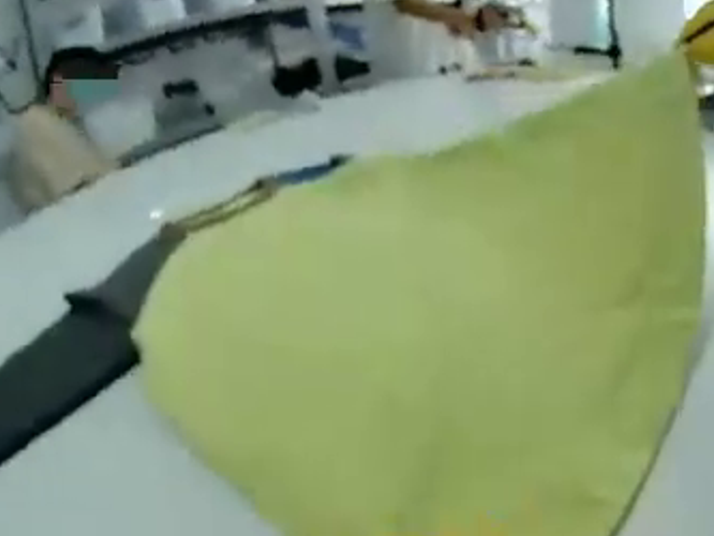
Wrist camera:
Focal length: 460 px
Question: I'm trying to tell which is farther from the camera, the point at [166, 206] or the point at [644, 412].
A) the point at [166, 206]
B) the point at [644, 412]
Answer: A

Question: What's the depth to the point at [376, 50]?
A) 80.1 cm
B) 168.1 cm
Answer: B

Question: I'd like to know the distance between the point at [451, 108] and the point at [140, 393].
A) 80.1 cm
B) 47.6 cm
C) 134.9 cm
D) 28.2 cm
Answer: A

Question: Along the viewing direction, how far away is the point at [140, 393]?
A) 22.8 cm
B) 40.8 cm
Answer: A

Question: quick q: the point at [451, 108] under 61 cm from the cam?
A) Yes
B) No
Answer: B

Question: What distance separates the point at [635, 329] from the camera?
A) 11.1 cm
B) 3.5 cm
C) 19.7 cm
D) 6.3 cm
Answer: C

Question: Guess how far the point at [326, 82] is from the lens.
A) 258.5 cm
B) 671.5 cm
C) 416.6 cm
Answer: A

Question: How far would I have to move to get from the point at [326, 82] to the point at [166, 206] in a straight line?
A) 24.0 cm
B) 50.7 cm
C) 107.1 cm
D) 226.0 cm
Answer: D

